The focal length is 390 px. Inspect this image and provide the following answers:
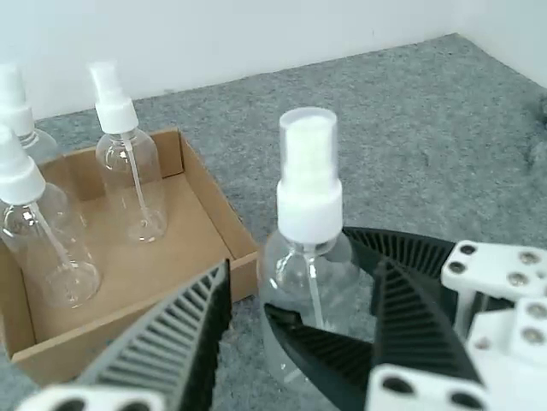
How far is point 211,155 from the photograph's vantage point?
17.73 inches

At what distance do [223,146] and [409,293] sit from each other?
38.3 cm

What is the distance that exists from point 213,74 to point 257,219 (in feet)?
0.826

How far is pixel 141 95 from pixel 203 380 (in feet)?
1.635

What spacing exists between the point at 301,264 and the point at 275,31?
1.510 feet

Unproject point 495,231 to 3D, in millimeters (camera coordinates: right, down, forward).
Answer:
(226, 22, 392)

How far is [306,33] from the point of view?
55.8 cm

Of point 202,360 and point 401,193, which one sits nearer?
point 202,360

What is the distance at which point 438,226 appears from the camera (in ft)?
1.292

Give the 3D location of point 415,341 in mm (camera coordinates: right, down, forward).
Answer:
(32, 29, 85)

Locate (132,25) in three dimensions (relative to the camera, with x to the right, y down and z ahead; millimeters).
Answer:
(-163, -215, 450)

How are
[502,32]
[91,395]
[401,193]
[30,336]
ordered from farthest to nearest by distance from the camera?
[502,32] → [401,193] → [30,336] → [91,395]

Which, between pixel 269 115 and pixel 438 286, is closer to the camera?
pixel 438 286

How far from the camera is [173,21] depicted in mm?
466

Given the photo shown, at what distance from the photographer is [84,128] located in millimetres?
482

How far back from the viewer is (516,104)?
527mm

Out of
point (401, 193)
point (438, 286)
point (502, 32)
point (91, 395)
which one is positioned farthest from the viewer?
point (502, 32)

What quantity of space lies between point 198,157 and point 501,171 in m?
0.344

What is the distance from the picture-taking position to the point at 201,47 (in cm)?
50.2

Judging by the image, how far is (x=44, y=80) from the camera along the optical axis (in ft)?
1.497

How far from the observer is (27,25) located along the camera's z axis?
1.339ft

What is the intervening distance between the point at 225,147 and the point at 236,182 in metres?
0.056

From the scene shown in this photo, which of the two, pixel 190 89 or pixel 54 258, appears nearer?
pixel 54 258
